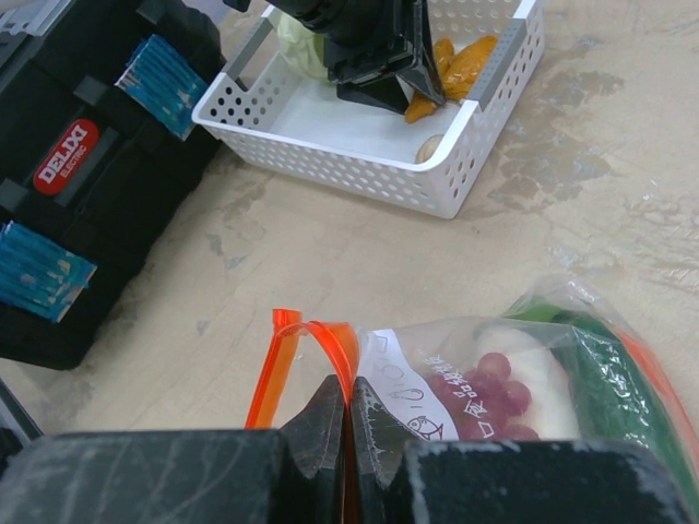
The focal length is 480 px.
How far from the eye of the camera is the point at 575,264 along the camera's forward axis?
1.089 feet

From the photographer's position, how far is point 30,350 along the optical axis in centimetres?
46.4

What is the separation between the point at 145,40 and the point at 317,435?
48.6cm

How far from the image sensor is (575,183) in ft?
1.181

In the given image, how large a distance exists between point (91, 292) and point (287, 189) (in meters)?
0.231

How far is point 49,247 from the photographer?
0.435 metres

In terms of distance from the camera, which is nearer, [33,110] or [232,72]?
[33,110]

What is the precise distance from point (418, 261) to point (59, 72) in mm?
358

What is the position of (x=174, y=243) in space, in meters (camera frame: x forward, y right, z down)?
(0.541, -0.200, -0.020)

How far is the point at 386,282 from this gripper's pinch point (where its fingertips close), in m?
0.251

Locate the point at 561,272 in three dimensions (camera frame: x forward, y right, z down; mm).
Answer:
(334, 151, 7)

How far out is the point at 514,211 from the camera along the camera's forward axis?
37.2cm

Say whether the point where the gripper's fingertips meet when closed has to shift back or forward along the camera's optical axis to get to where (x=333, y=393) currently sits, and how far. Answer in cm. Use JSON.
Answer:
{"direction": "back", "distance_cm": 2.6}

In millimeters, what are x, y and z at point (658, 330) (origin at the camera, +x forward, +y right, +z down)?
(291, 193, 43)

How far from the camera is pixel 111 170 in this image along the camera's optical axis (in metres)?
0.467

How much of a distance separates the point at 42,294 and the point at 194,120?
0.719 ft

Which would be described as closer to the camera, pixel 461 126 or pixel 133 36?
pixel 461 126

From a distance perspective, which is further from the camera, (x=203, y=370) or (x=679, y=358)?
(x=203, y=370)

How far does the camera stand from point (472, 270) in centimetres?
36.5

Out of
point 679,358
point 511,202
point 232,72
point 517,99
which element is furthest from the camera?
point 232,72

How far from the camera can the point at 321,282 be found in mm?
424

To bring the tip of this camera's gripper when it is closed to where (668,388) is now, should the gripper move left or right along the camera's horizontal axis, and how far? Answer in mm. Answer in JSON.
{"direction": "right", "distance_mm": 187}

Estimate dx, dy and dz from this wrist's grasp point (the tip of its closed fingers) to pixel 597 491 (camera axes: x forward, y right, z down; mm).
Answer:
(-115, 17, -23)

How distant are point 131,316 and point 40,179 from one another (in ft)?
0.542

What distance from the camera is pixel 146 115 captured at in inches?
18.63

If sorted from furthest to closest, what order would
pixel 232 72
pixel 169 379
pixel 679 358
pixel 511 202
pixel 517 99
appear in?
pixel 232 72 > pixel 169 379 > pixel 517 99 > pixel 511 202 > pixel 679 358

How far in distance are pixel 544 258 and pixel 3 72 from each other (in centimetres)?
48.2
